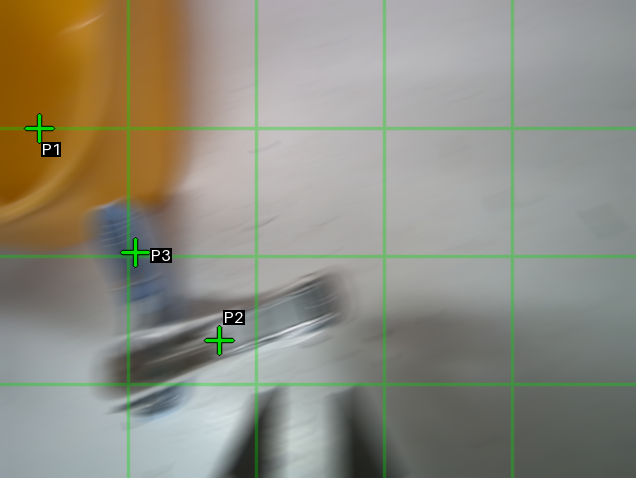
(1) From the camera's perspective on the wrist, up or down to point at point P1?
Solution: Up
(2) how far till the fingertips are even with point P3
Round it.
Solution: 3 inches
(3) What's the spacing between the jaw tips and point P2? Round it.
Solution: 3 inches
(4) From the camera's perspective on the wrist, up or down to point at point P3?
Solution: Up
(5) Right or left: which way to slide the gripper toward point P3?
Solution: Left
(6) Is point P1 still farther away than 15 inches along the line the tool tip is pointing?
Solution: No
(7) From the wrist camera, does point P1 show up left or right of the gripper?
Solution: Left
